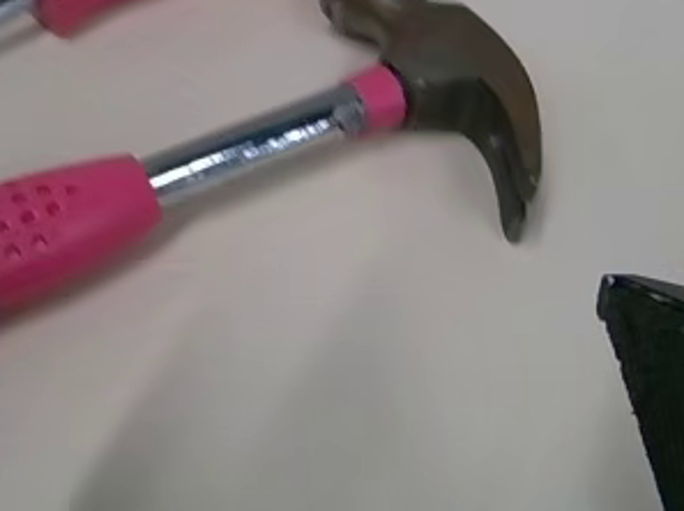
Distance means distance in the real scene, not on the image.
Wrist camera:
From point (111, 231) to point (431, 454) it is 6.2 cm.
A string stretched from point (321, 397) to point (249, 233) would measure 3.4 cm.
Seen from the camera, point (431, 454) lies at a depth of 13.8 cm.
The camera sees point (249, 233) at a depth of 16.0 cm.
From the lens, point (157, 321) is about 14.8 cm away.
Looking through the camera, point (201, 302) is about 15.1 cm away.
By my estimate, point (450, 210) is 16.6 cm from the camera.
